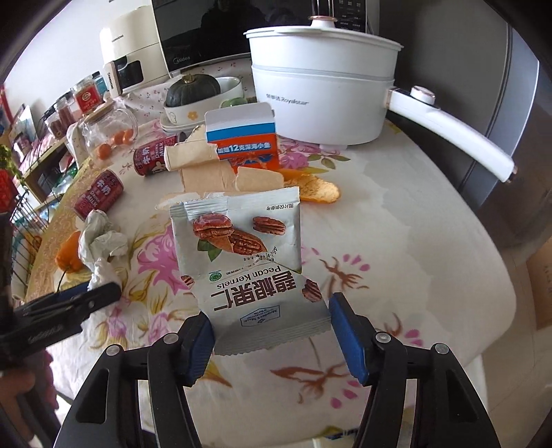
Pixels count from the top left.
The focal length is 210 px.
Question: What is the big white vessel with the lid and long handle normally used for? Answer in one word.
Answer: Cooking

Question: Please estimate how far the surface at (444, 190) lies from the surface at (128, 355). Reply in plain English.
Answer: About 0.365 m.

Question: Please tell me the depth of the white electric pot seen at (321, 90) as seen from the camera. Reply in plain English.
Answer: It's roughly 0.202 m from the lens.

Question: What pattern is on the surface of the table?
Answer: Pink flowers and branches

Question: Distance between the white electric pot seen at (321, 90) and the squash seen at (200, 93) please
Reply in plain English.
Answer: Roughly 0.208 m.

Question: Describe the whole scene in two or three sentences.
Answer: A black gripper holds a snack packet with pictures of nuts over a round table with a floral covering. A large white pot with a long handle stands at the back, near a bowl holding a dark green squash. Cans, jars and other packages are gathered along the left and back of the table.

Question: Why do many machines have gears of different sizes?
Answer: Gears of different sizes let a machine trade turning speed for turning force, or the other way round.

